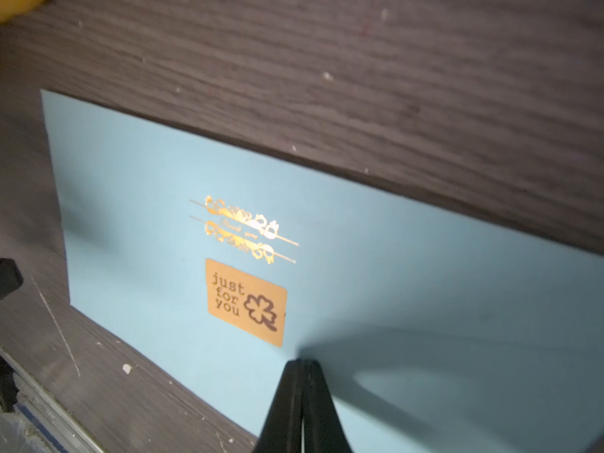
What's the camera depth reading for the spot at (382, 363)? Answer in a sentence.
Its depth is about 3.0 inches.
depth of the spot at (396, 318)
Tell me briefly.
Approximately 2.8 inches.
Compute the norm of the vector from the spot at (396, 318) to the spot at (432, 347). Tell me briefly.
Around 0.5 inches.
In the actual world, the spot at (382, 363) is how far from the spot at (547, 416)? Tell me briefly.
Around 1.6 inches.
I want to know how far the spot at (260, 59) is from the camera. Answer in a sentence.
That's 2.7 inches.
